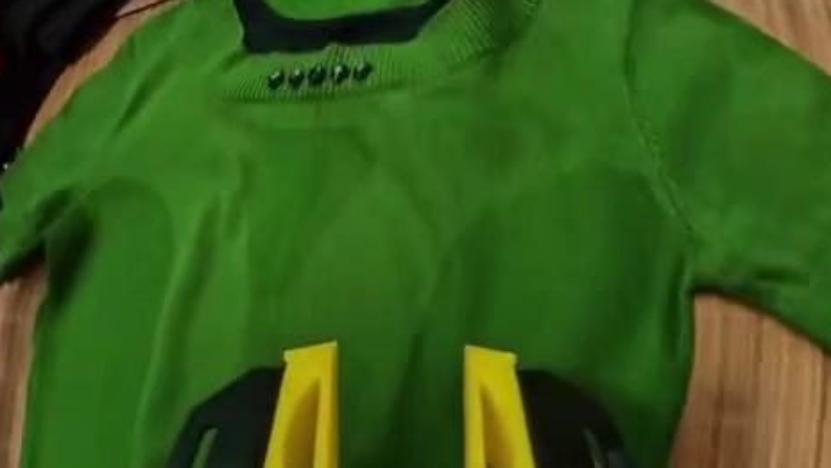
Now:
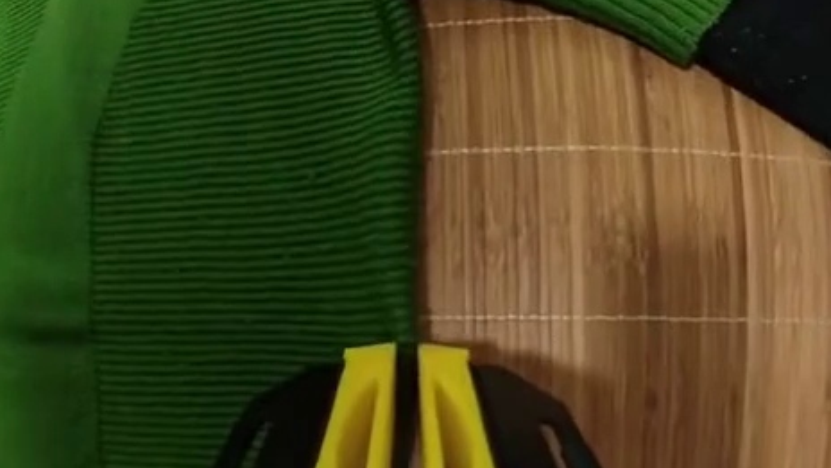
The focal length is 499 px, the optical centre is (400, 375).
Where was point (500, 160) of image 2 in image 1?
[731, 428]
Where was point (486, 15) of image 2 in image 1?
[737, 315]
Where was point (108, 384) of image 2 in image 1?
out of view
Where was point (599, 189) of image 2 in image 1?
[787, 457]
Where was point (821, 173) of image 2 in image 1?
out of view
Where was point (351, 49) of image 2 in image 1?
[647, 324]
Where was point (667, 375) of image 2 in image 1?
out of view
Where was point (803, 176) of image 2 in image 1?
out of view
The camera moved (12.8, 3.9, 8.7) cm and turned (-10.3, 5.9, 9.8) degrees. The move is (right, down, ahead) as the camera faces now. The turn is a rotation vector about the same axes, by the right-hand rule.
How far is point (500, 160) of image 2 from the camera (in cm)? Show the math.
Match in image 1: (731, 428)
Lens distortion: too large to triangulate
Depth by eye: about 19.1 cm
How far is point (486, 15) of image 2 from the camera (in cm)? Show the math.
Match in image 1: (737, 315)
Lens distortion: too large to triangulate
Depth by eye: about 18.4 cm
